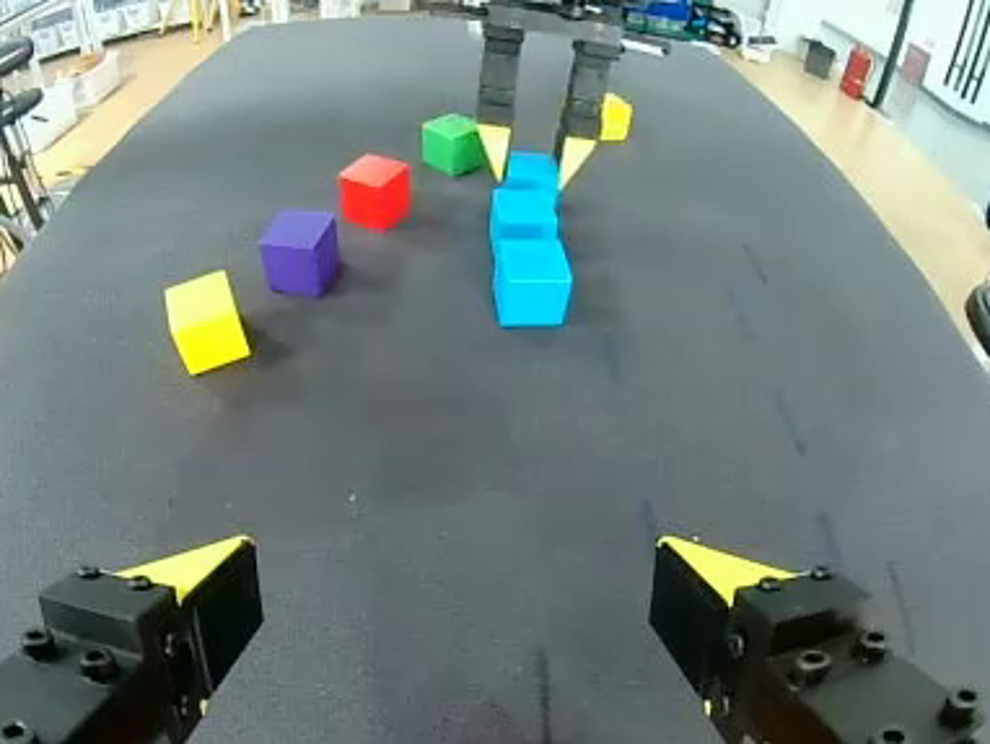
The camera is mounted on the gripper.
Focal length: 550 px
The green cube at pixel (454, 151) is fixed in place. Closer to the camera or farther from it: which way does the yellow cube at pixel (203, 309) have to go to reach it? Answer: farther
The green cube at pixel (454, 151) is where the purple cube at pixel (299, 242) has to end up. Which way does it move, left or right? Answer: right
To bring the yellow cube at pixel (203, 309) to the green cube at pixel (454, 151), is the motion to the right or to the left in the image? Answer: right
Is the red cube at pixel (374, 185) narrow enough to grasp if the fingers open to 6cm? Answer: yes
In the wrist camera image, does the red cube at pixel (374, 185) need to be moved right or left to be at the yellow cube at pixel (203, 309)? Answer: left
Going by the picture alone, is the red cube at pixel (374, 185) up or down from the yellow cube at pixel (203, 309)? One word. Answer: up
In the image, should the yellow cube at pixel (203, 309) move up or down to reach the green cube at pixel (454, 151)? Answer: up
